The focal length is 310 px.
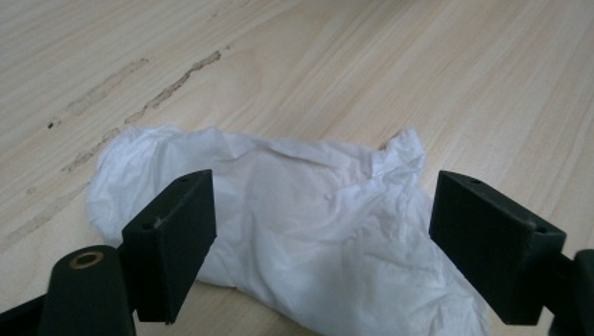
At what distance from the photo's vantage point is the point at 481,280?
0.254 feet

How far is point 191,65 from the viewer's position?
160 mm

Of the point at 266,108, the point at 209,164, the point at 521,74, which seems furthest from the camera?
the point at 521,74

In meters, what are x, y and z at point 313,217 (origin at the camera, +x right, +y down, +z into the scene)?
(0.007, 0.022, 0.134)

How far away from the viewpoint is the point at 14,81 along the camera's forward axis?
0.478 ft

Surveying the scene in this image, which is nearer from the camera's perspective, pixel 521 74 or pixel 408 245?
pixel 408 245

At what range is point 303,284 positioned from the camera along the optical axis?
12.1 centimetres

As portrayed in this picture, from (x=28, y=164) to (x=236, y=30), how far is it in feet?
0.394

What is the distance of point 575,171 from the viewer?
16.0cm

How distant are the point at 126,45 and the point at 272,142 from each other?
9.7 cm

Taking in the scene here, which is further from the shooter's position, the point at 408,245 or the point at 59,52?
the point at 59,52

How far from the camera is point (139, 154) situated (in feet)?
0.399

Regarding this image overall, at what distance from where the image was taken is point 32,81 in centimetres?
14.7

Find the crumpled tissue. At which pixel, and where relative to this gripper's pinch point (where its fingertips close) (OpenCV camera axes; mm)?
(301, 224), offset (-7, 17, 18)

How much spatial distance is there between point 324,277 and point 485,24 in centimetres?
19.3

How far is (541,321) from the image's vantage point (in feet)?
0.369

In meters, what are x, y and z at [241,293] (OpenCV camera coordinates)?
(-0.022, 0.050, 0.120)

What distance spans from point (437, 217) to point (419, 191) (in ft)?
0.167
